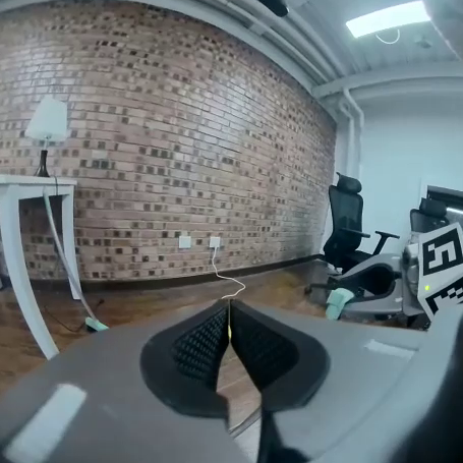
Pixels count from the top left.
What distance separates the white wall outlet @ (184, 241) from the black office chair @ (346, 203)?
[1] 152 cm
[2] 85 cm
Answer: 1
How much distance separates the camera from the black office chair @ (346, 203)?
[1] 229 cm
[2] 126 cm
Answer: 2
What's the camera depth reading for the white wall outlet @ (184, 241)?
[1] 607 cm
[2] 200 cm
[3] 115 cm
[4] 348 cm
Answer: 3
